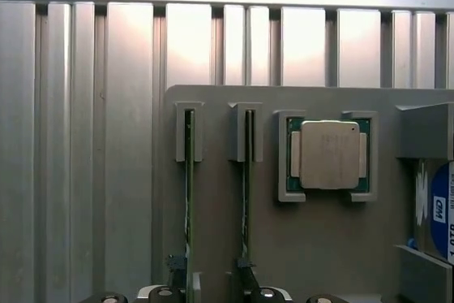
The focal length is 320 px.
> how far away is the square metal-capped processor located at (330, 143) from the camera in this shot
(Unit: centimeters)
19.9 cm
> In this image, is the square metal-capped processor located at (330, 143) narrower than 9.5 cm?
yes
